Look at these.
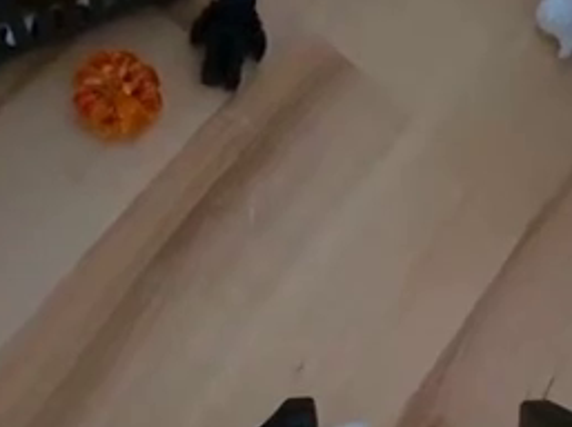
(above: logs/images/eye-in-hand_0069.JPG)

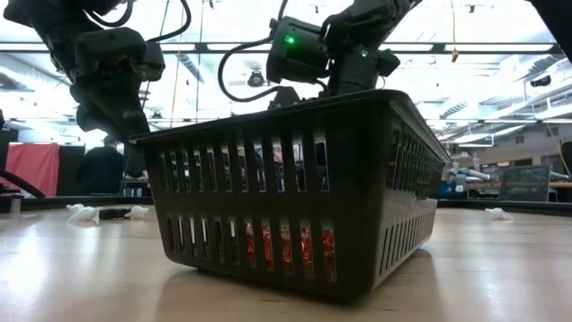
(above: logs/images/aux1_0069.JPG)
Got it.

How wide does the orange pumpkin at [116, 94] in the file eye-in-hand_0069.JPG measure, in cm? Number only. 2.3
